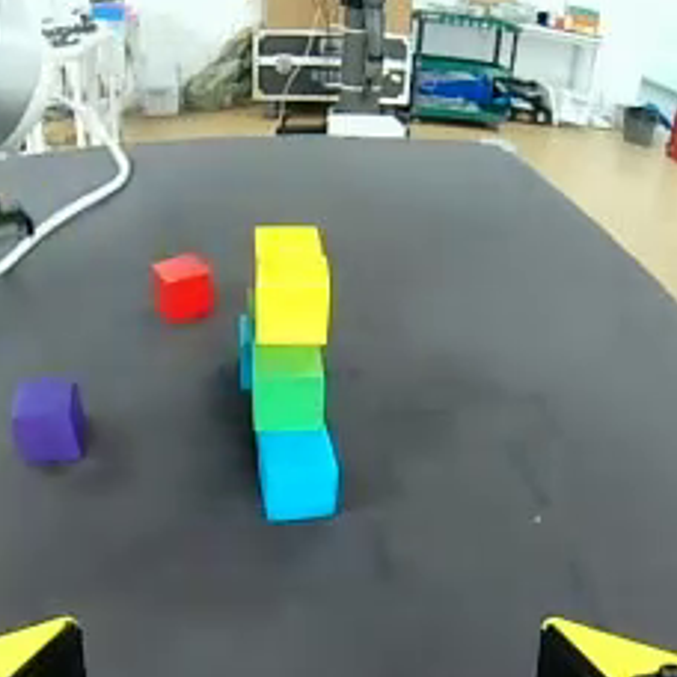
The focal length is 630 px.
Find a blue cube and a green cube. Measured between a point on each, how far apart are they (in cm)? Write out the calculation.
Blue cube: at (298, 461), depth: about 26.1 cm
Green cube: at (286, 378), depth: about 26.0 cm
Offset in the image plane: about 3.5 cm
Depth offset = 26.1 - 26.0 = 0.1 cm
Distance = sqrt(offset in the image plane^2 + depth offset^2) = sqrt(3.5^2 + 0.1^2) = 3.5 cm
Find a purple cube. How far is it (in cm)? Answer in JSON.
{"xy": [48, 408], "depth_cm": 27.5}
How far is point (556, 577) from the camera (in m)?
0.253
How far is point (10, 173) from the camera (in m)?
0.628
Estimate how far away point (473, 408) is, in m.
0.340
